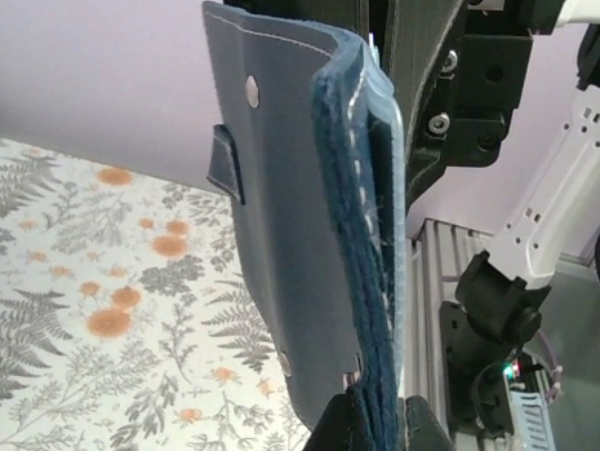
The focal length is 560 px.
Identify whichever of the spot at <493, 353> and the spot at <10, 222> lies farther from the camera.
the spot at <10, 222>
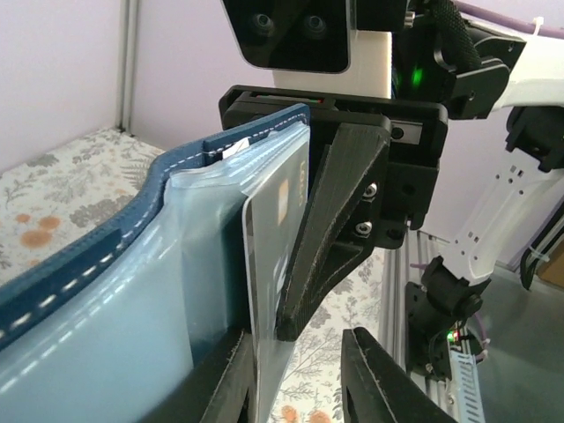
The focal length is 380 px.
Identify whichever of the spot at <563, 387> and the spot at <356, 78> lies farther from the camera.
the spot at <563, 387>
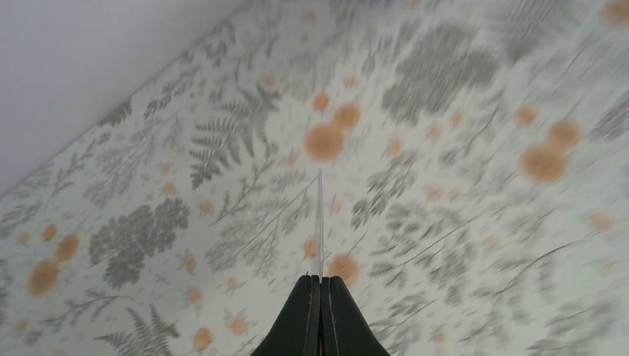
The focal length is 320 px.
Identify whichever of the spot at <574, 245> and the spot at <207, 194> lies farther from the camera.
the spot at <207, 194>
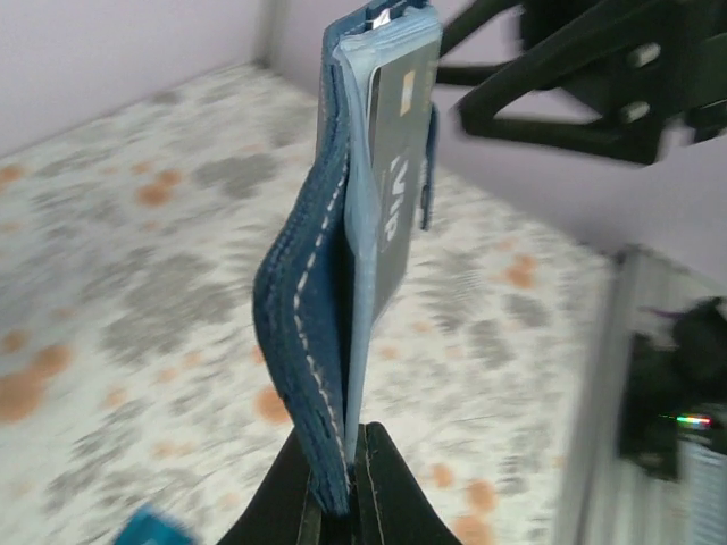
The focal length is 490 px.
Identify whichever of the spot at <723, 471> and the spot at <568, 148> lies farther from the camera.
the spot at <723, 471>
